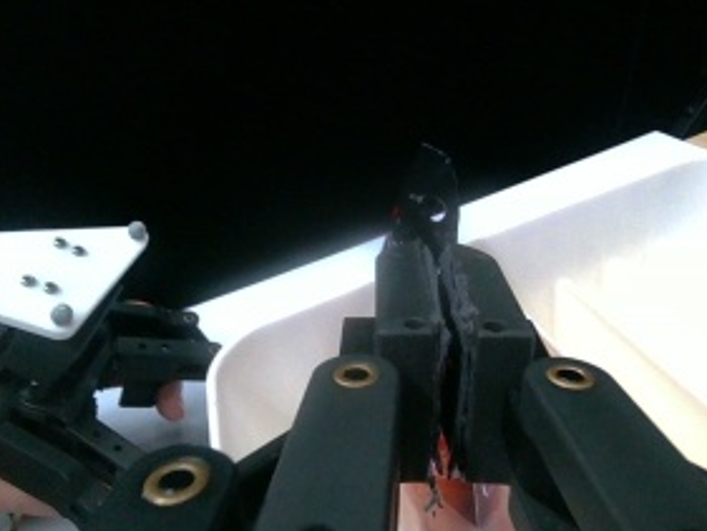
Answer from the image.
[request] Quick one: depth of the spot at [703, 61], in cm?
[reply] Estimated at 121.5 centimetres.
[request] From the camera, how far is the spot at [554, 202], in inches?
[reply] 15.2 inches from the camera.
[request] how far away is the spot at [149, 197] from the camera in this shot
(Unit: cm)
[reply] 98.9 centimetres, roughly.
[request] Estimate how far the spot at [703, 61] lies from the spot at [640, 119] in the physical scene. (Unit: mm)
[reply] It comes to 186 millimetres.
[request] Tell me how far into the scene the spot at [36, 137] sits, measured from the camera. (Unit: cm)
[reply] Around 87.1 centimetres.
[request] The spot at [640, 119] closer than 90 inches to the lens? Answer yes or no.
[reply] Yes.
